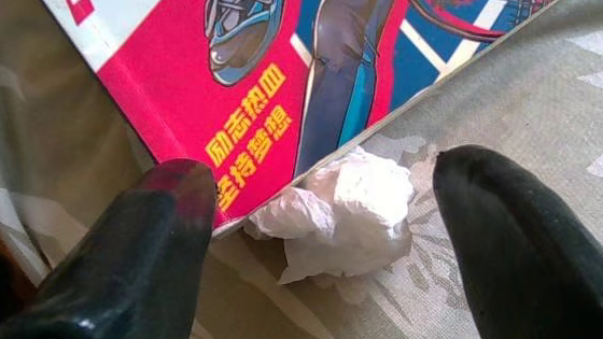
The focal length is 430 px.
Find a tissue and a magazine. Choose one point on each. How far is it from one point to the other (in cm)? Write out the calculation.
Tissue: pixel (342, 226), depth ≈ 10.2 cm
Magazine: pixel (247, 60), depth ≈ 10.7 cm
Difference across the image ≈ 4.7 cm
Depth difference = 10.7 - 10.2 = 0.5 cm
Distance = √(difference across the image² + depth difference²) = √(4.7² + 0.5²) = 4.7 cm
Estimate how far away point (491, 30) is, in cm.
10.5
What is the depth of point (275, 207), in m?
0.10
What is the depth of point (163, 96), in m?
0.10
